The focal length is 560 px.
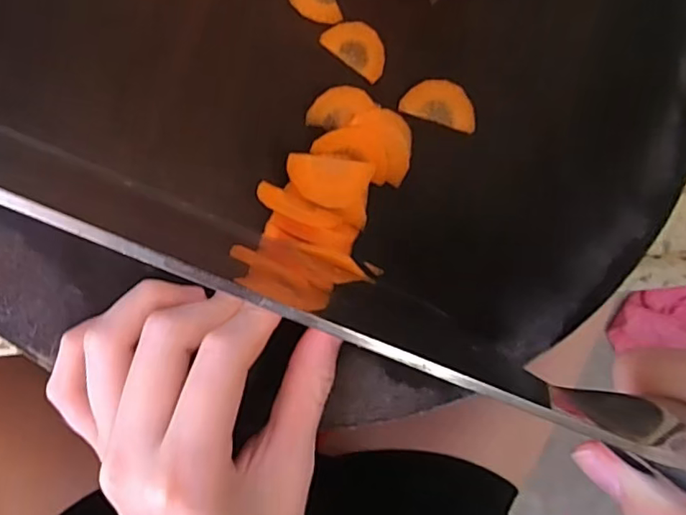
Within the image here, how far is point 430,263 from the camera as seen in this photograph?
219 millimetres

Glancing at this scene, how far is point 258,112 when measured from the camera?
0.644ft

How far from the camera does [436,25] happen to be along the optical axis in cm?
21.7

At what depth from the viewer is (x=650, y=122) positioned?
9.47 inches

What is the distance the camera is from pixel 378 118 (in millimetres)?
201

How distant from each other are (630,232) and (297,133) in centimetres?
13.3

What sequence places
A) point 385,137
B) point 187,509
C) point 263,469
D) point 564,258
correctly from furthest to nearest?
point 564,258 → point 385,137 → point 263,469 → point 187,509

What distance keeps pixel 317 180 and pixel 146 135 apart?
0.202 feet

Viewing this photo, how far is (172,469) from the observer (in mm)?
145

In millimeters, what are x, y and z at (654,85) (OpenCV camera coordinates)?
(117, -68, 241)

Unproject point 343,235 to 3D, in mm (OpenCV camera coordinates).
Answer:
(-2, -8, 192)

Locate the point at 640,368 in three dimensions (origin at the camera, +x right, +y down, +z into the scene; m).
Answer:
(0.069, 0.026, 0.156)

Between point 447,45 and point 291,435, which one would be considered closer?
point 291,435

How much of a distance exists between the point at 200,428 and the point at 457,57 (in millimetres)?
162

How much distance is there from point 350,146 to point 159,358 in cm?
9.7

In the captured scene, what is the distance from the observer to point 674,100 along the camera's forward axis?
0.244 meters

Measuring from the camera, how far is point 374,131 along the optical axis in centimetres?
20.0

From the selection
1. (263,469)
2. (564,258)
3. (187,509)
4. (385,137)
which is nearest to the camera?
(187,509)

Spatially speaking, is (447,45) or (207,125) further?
(447,45)

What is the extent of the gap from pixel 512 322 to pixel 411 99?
0.089m

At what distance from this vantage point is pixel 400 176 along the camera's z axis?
0.207 metres

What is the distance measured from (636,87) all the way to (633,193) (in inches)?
1.60
